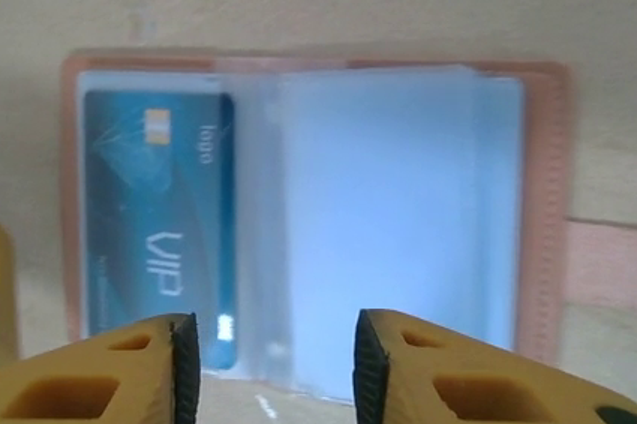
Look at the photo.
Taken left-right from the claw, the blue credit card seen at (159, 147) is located 3.7 cm left.
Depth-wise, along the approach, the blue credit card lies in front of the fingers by 9.3 cm.
